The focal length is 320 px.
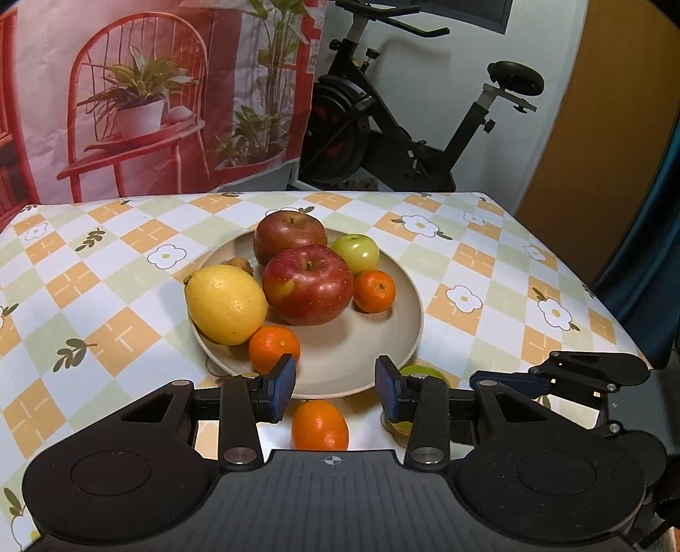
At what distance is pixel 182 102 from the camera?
2.249ft

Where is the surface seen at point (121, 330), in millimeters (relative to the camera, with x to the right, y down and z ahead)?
(-180, 37, 226)

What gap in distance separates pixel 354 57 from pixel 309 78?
0.23m

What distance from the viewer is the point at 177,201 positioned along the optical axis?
38.7 centimetres

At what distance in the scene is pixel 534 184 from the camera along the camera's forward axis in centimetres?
68.4

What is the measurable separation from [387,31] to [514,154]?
0.81m

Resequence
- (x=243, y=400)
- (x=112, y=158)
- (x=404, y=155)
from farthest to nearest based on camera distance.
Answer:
(x=404, y=155) > (x=112, y=158) > (x=243, y=400)

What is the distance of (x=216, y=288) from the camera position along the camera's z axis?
8.02 inches

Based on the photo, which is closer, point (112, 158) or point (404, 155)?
point (112, 158)

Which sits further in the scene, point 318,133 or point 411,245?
point 318,133

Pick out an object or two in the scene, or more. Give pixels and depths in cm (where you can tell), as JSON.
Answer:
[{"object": "lemon", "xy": [225, 304], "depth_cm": 20.3}, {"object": "checked flower cloth", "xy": [488, 271], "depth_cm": 36.8}, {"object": "beige plate", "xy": [395, 331], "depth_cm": 26.6}, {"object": "loose tangerine", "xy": [319, 426], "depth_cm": 17.2}, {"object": "printed backdrop", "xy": [140, 93], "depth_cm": 56.3}, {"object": "exercise bike", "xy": [402, 157]}]

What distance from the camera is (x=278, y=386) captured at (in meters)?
0.11

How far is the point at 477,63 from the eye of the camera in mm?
980

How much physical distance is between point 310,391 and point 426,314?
5.79 inches

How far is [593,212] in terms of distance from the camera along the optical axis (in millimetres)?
605

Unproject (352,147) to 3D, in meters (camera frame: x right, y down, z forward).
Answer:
(0.082, -0.584, 1.233)

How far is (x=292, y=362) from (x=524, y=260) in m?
0.41

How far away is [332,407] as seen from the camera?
18.3cm
